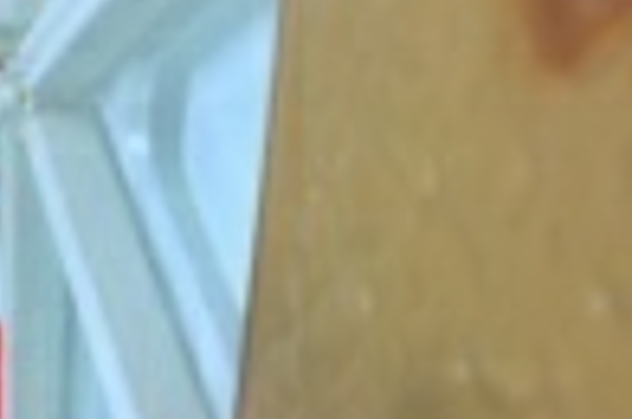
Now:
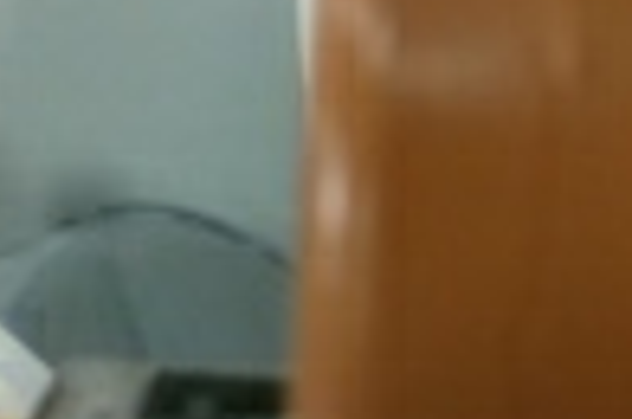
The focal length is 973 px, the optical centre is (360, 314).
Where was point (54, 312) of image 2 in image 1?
out of view
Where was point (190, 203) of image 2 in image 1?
out of view
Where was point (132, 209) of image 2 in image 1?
out of view
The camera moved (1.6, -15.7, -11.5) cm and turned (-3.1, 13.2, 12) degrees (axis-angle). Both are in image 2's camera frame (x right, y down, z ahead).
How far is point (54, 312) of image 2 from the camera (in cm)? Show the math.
In image 1: out of view, so can't triangulate
Depth ~ 27.5 cm
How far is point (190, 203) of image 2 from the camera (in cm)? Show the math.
In image 1: out of view, so can't triangulate
Depth ~ 27.6 cm
